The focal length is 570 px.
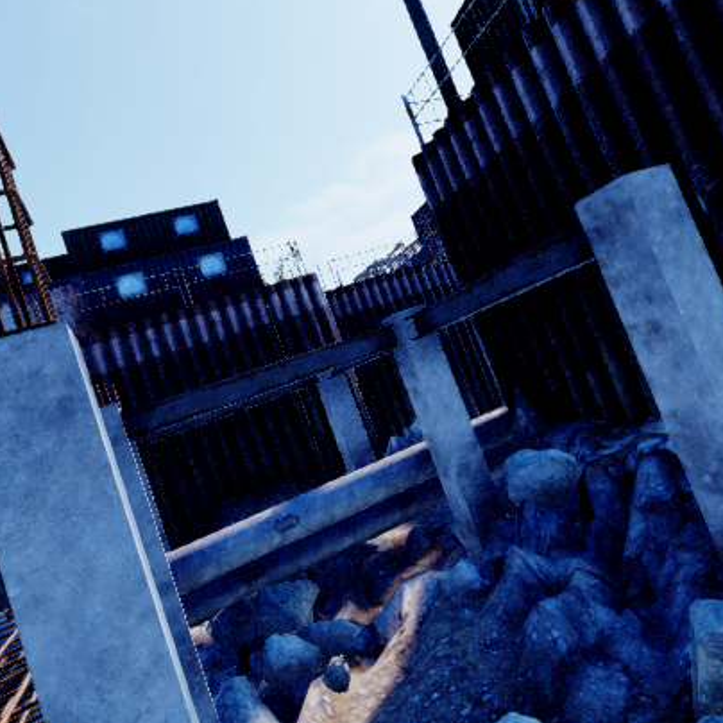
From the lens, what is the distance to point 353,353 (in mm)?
9373

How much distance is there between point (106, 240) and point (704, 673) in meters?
22.8

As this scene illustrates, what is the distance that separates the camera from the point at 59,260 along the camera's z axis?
23.7 metres

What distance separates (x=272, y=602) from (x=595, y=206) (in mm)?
8821

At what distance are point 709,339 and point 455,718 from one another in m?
4.24

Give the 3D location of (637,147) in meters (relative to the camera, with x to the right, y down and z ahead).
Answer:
(3.59, -2.79, 7.23)

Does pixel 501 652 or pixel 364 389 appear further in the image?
pixel 364 389

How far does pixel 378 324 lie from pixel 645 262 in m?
19.5

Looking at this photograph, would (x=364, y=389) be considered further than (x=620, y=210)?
Yes

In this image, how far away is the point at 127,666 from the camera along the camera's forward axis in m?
3.04

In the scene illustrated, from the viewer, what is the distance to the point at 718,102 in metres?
6.16

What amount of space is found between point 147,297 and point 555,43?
1593 centimetres

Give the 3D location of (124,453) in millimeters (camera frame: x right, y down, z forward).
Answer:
(-3163, 1200, 7763)

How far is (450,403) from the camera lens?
31.2ft

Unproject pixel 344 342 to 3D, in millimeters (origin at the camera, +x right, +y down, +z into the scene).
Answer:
(-279, -337, 9346)

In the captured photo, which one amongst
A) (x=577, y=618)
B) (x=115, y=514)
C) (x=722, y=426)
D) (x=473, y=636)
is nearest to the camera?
(x=115, y=514)

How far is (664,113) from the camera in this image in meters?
6.73

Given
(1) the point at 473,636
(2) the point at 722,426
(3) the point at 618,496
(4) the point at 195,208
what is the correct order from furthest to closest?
(4) the point at 195,208 → (3) the point at 618,496 → (1) the point at 473,636 → (2) the point at 722,426

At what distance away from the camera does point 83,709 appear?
9.67ft

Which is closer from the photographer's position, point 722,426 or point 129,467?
point 722,426

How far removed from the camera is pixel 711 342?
4.81 m

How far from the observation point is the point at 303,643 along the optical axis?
9.26 m

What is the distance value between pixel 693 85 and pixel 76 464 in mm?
7373
